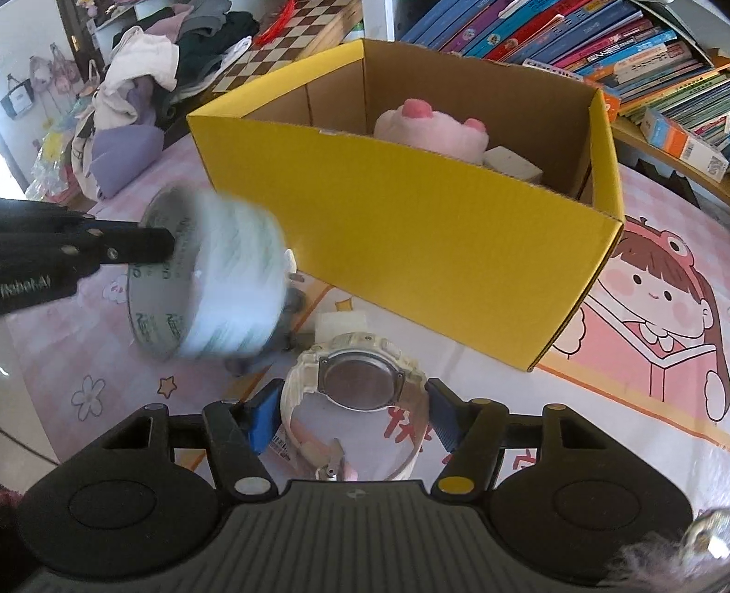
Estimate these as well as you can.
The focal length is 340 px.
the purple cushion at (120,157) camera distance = 338 millimetres
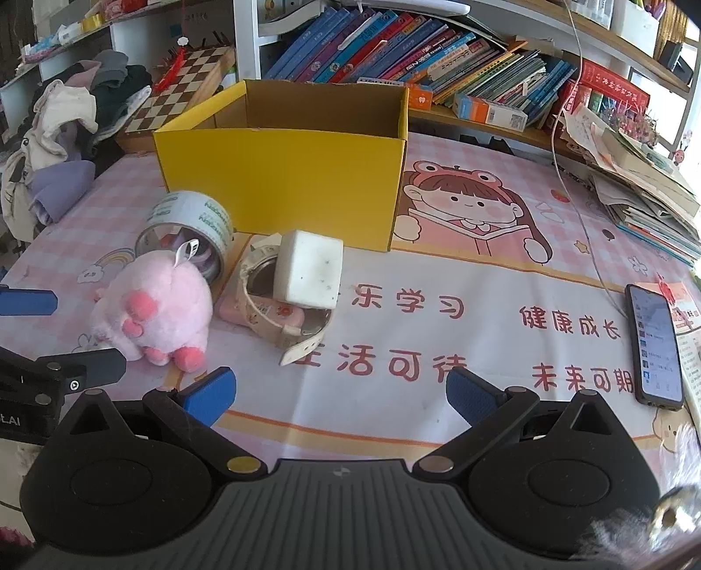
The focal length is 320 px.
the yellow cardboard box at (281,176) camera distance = 271 millimetres
